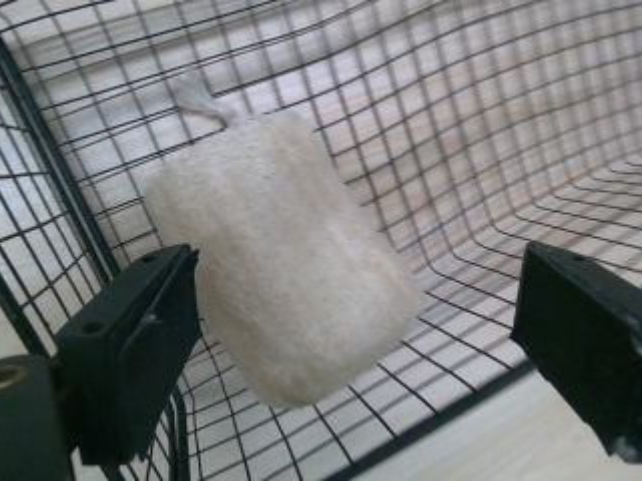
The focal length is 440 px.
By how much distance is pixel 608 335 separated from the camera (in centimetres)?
7.1

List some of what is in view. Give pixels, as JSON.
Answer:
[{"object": "wire basket", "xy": [530, 129]}]

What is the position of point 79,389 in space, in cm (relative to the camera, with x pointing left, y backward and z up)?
(3.5, -6.3, -2.2)

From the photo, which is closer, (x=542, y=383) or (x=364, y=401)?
(x=364, y=401)

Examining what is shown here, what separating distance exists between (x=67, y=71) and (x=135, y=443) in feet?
0.440

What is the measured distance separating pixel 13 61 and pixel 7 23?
0.040 feet

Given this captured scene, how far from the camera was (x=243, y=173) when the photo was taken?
114 millimetres

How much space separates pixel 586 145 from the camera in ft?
0.754

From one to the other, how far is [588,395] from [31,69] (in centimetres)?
17.7

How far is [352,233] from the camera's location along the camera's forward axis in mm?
127

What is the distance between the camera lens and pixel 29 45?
0.142m

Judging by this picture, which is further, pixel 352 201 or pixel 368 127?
pixel 368 127

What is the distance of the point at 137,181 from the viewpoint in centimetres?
16.0

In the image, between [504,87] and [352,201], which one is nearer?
[352,201]

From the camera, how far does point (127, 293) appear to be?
0.241 ft

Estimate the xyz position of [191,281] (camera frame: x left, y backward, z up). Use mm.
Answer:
(28, -93, -9)

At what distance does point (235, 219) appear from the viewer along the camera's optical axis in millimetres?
114
